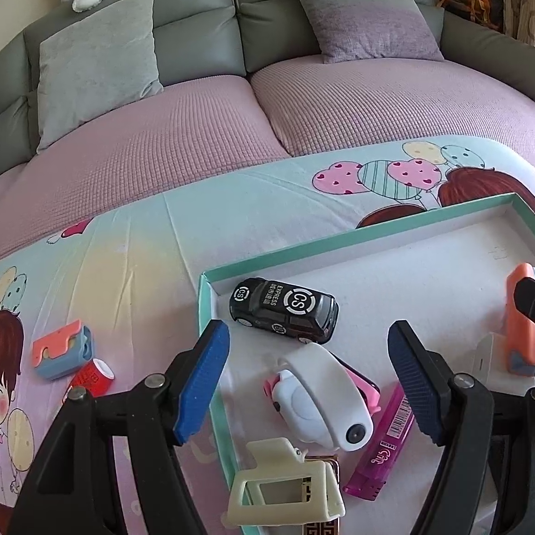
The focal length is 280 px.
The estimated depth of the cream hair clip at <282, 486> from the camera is 12.4 centimetres.
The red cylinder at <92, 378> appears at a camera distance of 14.9 centimetres.
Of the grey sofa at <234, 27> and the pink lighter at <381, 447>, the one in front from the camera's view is the pink lighter.
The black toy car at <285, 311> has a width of 3.3 centimetres.
